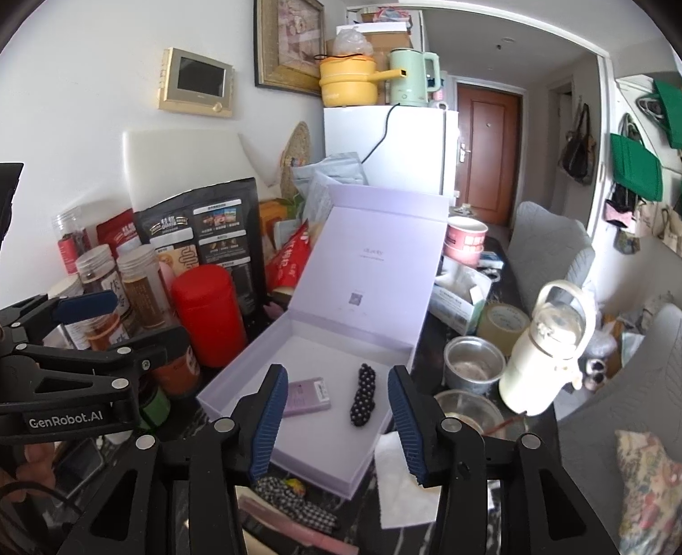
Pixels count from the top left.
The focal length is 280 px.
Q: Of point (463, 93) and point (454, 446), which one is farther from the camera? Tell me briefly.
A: Point (463, 93) is further.
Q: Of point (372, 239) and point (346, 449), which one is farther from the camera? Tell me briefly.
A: Point (372, 239) is further.
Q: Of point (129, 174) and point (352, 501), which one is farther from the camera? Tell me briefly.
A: Point (129, 174) is further.
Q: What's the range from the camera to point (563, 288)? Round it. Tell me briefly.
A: About 10 in.
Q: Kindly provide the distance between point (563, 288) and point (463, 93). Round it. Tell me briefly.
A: They're about 149 in apart.
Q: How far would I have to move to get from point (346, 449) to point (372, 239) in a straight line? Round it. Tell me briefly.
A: ~13 in
